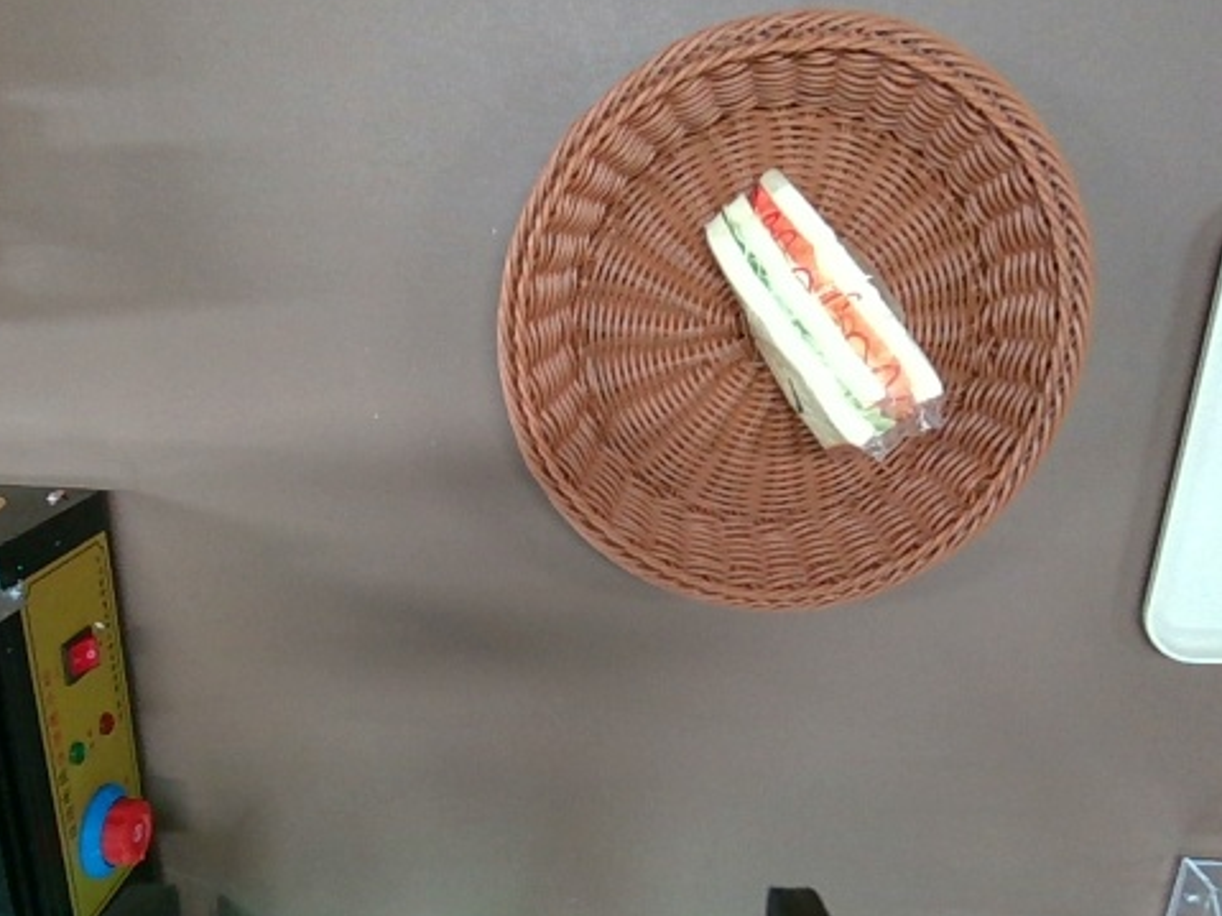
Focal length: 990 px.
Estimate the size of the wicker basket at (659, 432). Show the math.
Physical size ≈ 28.9 cm
Edges: (795, 14), (795, 605)
Apparent size = 605 - 14 = 591 px
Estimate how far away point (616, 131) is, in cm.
47.3
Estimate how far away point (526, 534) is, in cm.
60.2
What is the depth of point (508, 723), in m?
0.649
